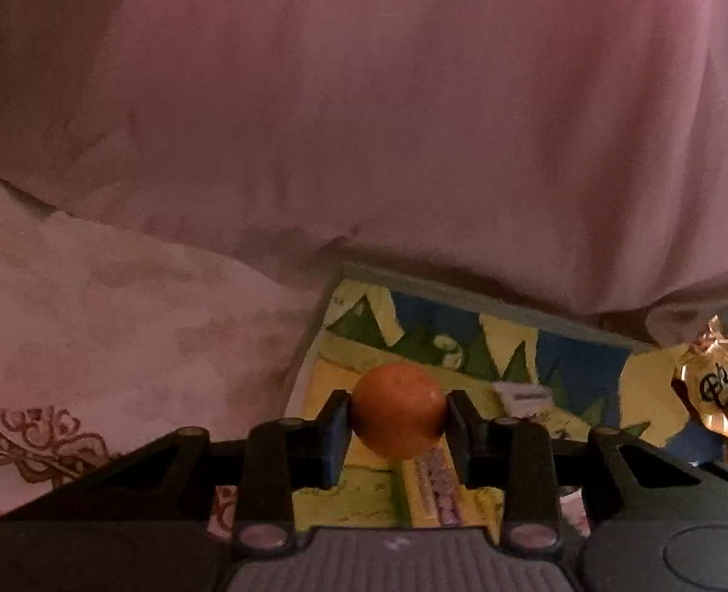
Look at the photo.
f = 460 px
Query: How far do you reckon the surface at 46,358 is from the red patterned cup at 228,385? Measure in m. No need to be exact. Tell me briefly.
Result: I can't tell, because I don't see any red patterned cup.
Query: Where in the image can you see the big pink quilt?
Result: 394,79
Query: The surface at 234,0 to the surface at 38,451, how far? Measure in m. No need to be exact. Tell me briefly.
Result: ~0.43 m
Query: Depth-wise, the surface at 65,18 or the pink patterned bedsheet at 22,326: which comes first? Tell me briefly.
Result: The pink patterned bedsheet at 22,326 is closer to the camera.
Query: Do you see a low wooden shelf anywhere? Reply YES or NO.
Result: NO.
